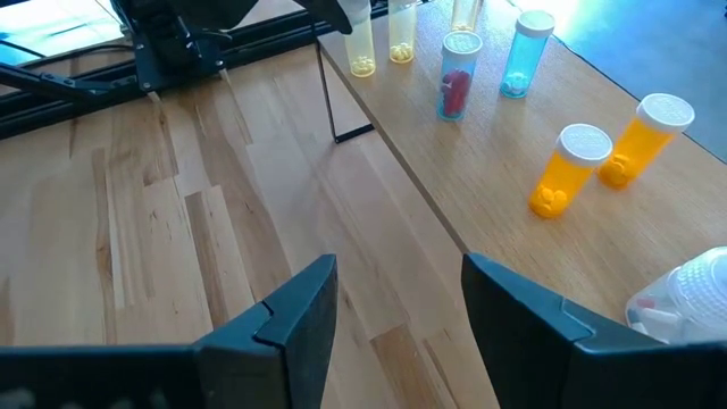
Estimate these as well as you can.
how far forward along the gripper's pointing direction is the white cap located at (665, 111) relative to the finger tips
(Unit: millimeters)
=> Approx. 112 millimeters.
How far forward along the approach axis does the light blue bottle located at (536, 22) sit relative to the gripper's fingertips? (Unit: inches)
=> 7.4 inches ahead.
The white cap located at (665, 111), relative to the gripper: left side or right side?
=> I'd say right.
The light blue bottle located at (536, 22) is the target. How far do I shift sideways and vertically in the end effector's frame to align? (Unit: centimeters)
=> Go 10.5 centimeters to the right and 8.6 centimeters up.
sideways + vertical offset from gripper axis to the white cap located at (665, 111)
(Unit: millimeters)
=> The sideways and vertical offset from the gripper's axis to the white cap located at (665, 111) is 153 millimeters to the right and 34 millimeters up.
